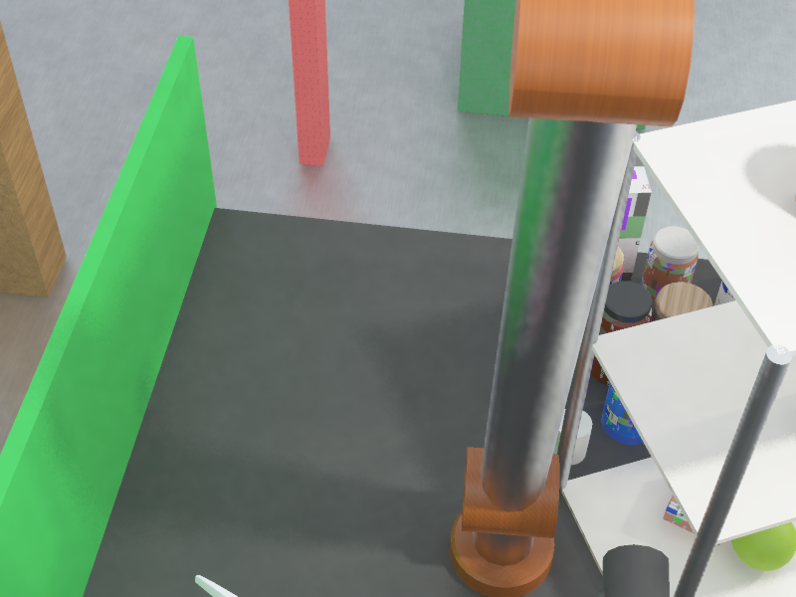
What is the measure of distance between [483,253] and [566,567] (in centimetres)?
51.4

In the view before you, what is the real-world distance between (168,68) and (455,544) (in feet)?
2.294

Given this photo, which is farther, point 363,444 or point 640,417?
point 363,444

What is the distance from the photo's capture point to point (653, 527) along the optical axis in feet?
4.753

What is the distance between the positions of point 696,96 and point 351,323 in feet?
6.637

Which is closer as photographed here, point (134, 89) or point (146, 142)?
point (146, 142)

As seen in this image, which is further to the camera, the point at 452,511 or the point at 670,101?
the point at 452,511

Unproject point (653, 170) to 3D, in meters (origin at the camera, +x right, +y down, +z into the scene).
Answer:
(0.220, -0.110, 1.041)

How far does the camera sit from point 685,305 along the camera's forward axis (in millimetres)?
1515

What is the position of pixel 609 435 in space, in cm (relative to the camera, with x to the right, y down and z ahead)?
(27.0, 17.5, 154.4)

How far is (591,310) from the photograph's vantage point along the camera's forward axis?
1235 millimetres

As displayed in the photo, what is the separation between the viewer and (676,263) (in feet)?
5.298

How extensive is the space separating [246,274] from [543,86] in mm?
1064

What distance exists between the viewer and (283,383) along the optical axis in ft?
5.232

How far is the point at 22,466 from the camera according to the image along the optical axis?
116.1 centimetres

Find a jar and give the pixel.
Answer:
[670, 260]

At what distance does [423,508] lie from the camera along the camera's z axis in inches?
57.90

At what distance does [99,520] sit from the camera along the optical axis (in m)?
1.418
